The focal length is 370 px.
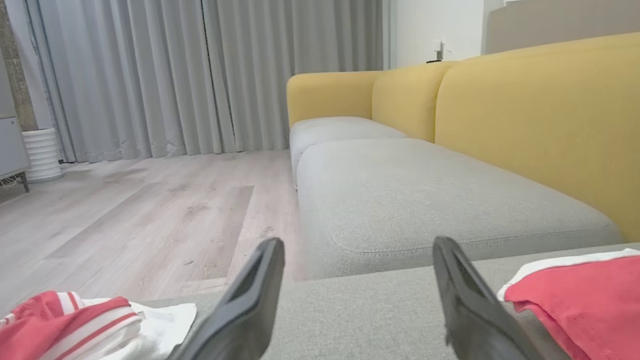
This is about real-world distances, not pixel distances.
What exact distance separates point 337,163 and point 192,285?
60.7 cm

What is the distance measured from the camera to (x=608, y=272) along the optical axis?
26.7 cm

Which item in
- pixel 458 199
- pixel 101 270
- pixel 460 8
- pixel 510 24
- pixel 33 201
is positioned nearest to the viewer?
pixel 458 199

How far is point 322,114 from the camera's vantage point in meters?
2.872

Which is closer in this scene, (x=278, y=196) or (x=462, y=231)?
(x=462, y=231)

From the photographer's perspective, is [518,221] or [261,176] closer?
[518,221]

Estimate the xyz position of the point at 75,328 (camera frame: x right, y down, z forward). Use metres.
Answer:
(-0.176, 0.107, 0.271)

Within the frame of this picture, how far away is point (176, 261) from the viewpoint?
55.37 inches

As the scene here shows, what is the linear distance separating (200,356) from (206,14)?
3.820 m

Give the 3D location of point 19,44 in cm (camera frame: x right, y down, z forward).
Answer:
(-235.8, -105.9, 320.0)

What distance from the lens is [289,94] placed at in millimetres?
2923

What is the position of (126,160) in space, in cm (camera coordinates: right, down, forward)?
(-172.6, -16.2, 354.6)

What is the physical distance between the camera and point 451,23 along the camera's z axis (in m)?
2.117

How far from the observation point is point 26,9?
10.901 feet

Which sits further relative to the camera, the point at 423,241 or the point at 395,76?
the point at 395,76

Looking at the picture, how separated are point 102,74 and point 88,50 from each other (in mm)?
210

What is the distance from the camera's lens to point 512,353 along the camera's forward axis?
6.5 centimetres

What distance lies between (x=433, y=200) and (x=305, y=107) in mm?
2263

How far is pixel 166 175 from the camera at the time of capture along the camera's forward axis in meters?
2.867

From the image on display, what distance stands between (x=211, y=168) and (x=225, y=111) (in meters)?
0.846

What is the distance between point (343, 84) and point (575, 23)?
176.4 centimetres

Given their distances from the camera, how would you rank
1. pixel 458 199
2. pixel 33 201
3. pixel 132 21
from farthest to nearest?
pixel 132 21
pixel 33 201
pixel 458 199

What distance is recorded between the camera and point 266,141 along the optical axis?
3744 mm
